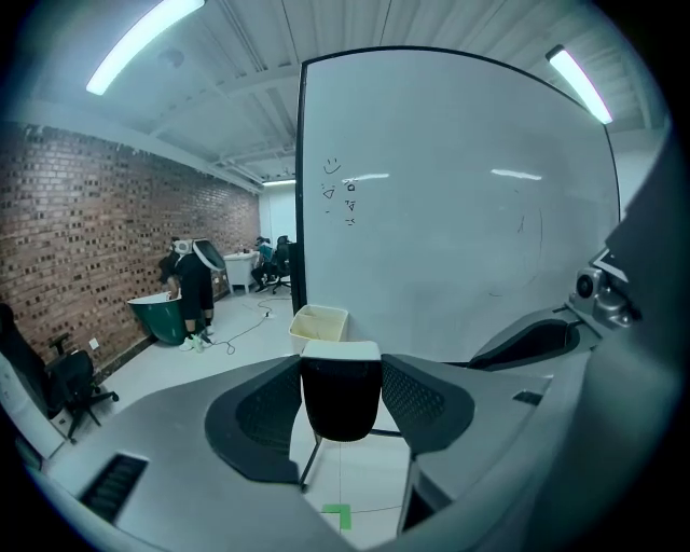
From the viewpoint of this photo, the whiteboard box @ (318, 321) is 0.39 m away.
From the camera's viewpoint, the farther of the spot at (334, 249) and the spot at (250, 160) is the spot at (250, 160).
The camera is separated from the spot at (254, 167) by 3.19 m.
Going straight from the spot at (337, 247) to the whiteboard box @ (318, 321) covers 0.19 m.
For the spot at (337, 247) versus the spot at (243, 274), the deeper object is the spot at (243, 274).
